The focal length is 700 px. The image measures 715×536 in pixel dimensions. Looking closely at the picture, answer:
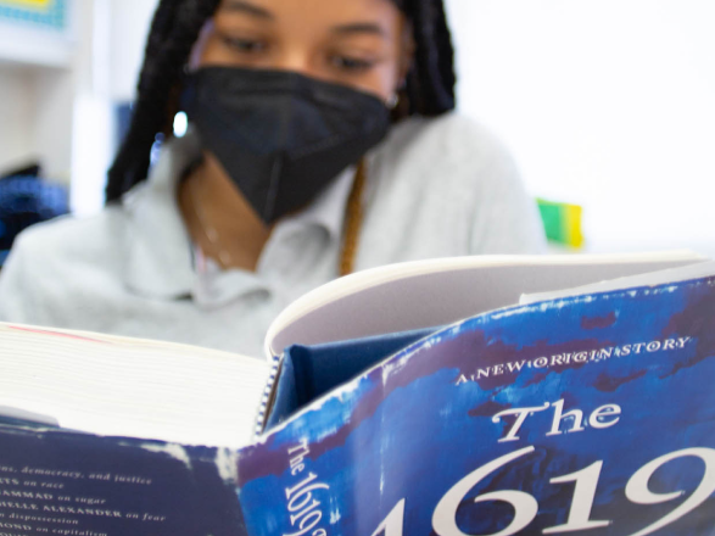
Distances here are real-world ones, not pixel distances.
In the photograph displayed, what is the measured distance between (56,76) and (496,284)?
2627 mm

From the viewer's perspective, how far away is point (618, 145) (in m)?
1.65

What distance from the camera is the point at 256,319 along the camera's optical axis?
816 mm

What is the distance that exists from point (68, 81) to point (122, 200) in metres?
1.84

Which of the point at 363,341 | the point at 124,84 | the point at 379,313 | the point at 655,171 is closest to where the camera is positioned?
the point at 363,341

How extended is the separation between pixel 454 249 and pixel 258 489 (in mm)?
672

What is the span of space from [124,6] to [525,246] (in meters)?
2.21

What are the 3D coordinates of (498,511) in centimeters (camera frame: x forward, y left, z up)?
(35, -7, -12)

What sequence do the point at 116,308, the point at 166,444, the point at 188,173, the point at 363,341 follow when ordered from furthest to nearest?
the point at 188,173 → the point at 116,308 → the point at 363,341 → the point at 166,444

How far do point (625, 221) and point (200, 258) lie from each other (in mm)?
1111

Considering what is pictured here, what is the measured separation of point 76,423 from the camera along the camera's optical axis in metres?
0.27

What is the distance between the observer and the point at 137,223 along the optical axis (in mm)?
889

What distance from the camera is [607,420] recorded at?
33 centimetres

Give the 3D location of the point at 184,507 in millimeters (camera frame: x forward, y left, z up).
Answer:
(259, 64, -88)

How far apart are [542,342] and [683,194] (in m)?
1.41

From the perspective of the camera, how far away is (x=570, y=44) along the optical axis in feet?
5.71

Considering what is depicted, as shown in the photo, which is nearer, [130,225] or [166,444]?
[166,444]

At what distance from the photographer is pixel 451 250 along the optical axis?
0.89 m

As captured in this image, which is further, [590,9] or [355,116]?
[590,9]

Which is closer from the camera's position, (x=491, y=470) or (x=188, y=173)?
(x=491, y=470)

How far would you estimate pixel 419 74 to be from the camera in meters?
0.95

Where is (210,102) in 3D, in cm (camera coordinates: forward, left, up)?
(84, 18, 20)

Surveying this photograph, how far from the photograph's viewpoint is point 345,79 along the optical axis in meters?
0.86
